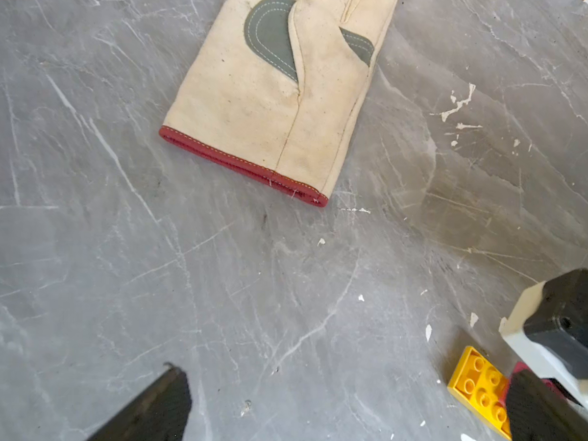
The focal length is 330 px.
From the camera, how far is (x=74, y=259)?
229 mm

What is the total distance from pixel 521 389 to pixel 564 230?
293 millimetres

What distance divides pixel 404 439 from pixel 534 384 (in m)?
0.19

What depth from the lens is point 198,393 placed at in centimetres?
22.3

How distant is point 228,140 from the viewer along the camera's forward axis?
0.25 metres

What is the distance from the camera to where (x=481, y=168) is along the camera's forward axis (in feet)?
0.94

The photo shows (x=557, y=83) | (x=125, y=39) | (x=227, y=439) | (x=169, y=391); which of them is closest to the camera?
(x=169, y=391)

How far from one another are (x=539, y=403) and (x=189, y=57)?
287 millimetres

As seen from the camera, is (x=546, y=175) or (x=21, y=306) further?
(x=546, y=175)

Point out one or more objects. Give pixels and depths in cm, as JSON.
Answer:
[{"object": "glove", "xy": [278, 70], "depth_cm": 26.5}]

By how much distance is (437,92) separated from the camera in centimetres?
29.8

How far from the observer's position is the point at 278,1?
277 millimetres

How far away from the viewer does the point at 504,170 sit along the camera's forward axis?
0.956 feet

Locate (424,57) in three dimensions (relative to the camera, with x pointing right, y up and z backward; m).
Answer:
(0.131, 0.153, -0.305)

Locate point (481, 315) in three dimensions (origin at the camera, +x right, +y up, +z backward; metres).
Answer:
(0.157, -0.074, -0.257)

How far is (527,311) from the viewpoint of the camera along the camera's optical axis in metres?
0.18

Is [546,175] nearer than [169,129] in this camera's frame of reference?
No

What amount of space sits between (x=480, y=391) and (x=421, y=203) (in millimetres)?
138
